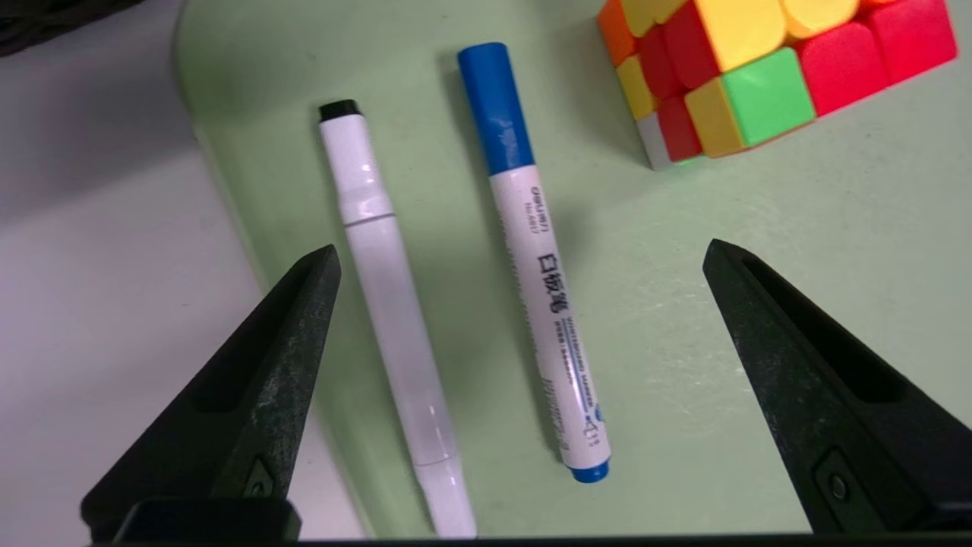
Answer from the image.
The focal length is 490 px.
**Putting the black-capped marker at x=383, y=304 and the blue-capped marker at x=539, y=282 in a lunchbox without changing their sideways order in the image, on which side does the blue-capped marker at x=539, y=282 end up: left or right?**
right

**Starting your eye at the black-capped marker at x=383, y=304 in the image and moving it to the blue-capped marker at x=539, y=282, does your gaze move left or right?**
right

